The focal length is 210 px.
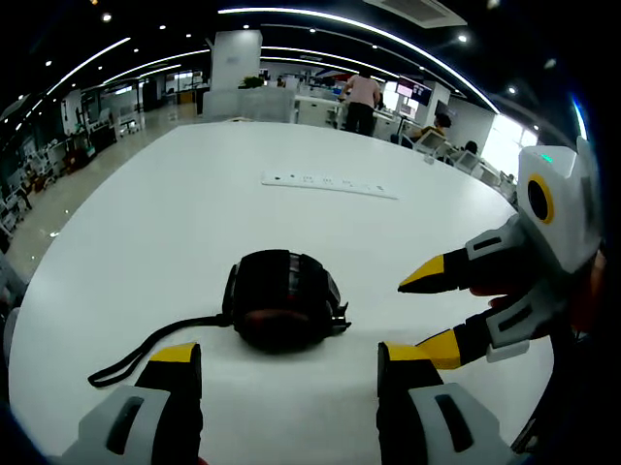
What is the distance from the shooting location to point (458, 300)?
23.7cm

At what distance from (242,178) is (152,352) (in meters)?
0.338

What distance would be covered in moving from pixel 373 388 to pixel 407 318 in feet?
0.321

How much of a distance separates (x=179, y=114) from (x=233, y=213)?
18.018 ft

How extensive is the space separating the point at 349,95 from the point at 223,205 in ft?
9.821

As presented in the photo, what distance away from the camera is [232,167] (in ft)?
1.375

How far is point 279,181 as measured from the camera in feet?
1.281

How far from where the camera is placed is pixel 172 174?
1.232 ft

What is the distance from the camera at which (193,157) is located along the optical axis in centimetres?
45.0

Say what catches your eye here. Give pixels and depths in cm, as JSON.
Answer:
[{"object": "tape measure", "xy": [283, 298], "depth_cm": 12.6}]

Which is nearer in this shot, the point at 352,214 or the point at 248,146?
the point at 352,214

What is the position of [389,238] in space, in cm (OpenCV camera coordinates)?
(14.7, -1.2, 31.2)

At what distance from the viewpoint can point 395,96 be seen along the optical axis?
2874 millimetres

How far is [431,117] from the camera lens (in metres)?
2.666

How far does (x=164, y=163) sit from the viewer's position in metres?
0.421

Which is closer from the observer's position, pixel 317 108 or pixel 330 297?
pixel 330 297

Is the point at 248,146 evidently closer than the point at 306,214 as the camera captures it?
No

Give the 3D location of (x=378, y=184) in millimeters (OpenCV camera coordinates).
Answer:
(194, -149, 458)
